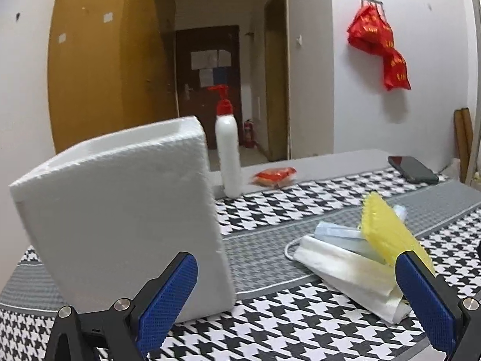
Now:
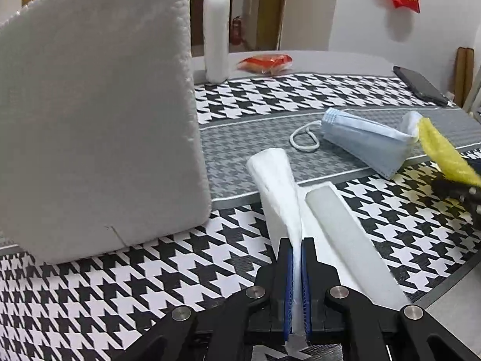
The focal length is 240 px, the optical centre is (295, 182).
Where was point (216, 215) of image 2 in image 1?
[239, 303]
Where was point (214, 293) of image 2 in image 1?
[238, 355]
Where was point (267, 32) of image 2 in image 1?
[277, 134]
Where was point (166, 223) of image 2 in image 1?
[201, 309]
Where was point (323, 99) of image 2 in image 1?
[323, 205]
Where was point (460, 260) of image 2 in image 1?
hidden
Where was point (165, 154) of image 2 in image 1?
[202, 261]
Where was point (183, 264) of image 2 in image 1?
[215, 336]
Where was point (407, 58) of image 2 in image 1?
[408, 138]
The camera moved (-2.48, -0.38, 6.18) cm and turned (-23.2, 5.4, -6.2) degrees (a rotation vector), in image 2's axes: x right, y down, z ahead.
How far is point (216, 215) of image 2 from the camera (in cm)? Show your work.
Same point in image 1: (239, 303)
Lens distortion: too large to triangulate
Depth by eye ~ 16.8 cm
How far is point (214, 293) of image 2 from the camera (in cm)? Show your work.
Same point in image 1: (238, 355)
Lens distortion: too large to triangulate
Depth by eye ~ 12.8 cm
